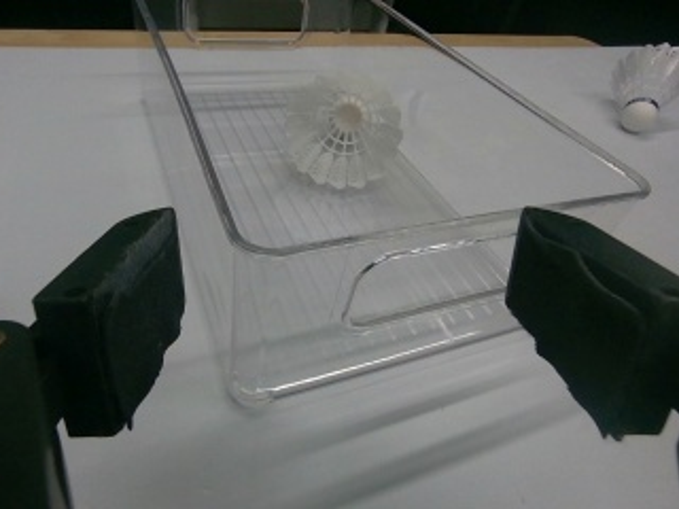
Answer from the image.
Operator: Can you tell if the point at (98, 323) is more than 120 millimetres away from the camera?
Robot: no
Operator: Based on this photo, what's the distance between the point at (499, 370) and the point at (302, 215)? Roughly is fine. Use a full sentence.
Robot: A string stretched from the point at (499, 370) to the point at (302, 215) would measure 123 millimetres.
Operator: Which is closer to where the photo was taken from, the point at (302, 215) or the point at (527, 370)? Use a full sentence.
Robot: In the depth comparison of the point at (302, 215) and the point at (527, 370), the closer one is the point at (527, 370).
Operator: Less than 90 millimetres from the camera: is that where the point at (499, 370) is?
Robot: no
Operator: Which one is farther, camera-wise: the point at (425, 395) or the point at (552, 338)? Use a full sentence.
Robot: Between the point at (425, 395) and the point at (552, 338), the object deeper in the scene is the point at (425, 395).
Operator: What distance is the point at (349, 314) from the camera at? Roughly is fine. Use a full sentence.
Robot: From where the picture was taken, the point at (349, 314) is about 147 millimetres away.
